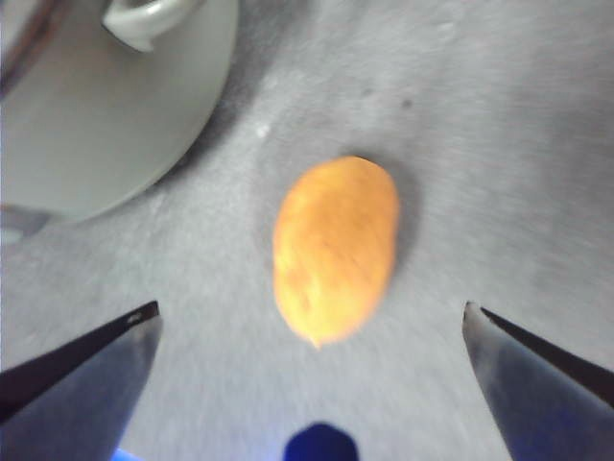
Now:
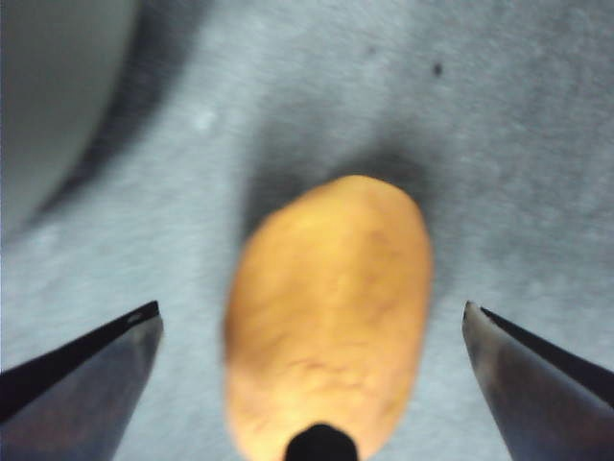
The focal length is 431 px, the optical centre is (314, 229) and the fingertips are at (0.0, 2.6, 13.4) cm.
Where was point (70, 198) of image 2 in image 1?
[174, 177]
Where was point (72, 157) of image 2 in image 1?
[179, 153]
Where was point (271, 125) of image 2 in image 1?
[304, 134]
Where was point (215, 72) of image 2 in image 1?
[271, 103]
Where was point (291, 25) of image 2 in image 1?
[319, 76]
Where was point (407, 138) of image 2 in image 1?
[387, 144]
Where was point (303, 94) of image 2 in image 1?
[325, 116]
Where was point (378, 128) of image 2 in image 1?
[369, 137]
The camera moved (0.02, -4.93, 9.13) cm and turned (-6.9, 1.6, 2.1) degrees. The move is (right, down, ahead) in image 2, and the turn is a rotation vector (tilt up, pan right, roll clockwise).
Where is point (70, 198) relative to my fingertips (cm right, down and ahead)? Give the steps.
Same point in image 1: (174, 177)
Lens distortion: small
With the camera's turn undone = (174, 177) rotated by (6.9, -1.6, -2.1) degrees = (155, 128)
Disparity in x = 155 - 70 = 85 px
Pixels from centre = 155 - 314 = -159 px
Depth = (focal length * move right - pixels from centre * move ahead) / disparity = (431 * 0.02 - (-159) * 9.13) / 85 = (8.62 - (-1451.67)) / 85 = 1460.29 / 85 = 17.2 cm
Right of the camera = (x - centre x) * depth / focal length = (70 - 314) * 17.2 / 431 = -9.7 cm
Down from the camera = (y - centre y) * depth / focal length = (198 - 229) * 17.2 / 431 = -1.2 cm
Offset = (right, down, depth) - fingertips = (-9.7, -1.2, 17.2) - (0.0, 2.6, 13.4) = (-9.7, -3.8, 3.8) cm
Would the fingertips close on that exact spot? no
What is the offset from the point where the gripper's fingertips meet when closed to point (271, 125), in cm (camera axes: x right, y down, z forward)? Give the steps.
Same point in image 1: (304, 134)
Lens distortion: small
With the camera's turn undone = (304, 134) rotated by (6.9, -1.6, -2.1) degrees = (287, 78)
Disparity in y = 78 - 125 = -47 px
Pixels from centre = 78 - 229 = -151 px
Depth = (focal length * move down - pixels from centre * move ahead) / disparity = (431 * (-4.93) - (-151) * 9.13) / (-47) = (-2124.83 - (-1378.63)) / (-47) = -746.2 / (-47) = 15.9 cm
Right of the camera = (x - centre x) * depth / focal length = (271 - 314) * 15.9 / 431 = -1.6 cm
Down from the camera = (y - centre y) * depth / focal length = (125 - 229) * 15.9 / 431 = -3.8 cm
Offset = (right, down, depth) - fingertips = (-1.6, -3.8, 15.9) - (0.0, 2.6, 13.4) = (-1.6, -6.4, 2.5) cm
Would the fingertips close on that exact spot? no
